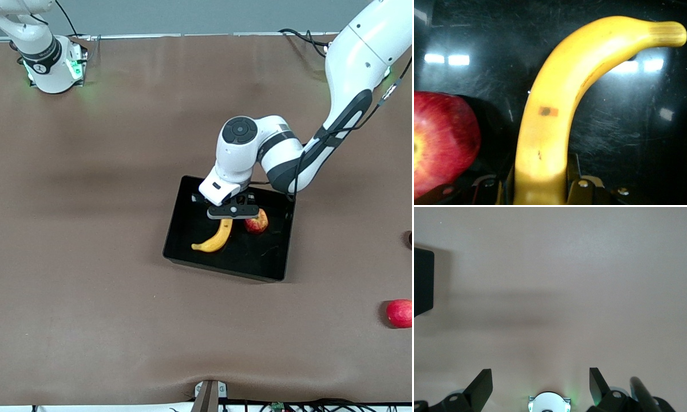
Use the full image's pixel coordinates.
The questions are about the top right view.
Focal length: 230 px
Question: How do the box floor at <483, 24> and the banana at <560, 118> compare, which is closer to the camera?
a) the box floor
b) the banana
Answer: b) the banana

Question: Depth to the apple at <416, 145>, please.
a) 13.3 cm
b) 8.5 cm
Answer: a) 13.3 cm

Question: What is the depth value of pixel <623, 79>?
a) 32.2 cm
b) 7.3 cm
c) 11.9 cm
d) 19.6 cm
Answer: d) 19.6 cm

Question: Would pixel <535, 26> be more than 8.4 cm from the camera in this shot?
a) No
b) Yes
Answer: b) Yes

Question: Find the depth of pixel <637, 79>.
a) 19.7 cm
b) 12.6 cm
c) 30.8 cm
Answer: a) 19.7 cm

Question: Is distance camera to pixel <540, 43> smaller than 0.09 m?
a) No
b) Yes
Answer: a) No

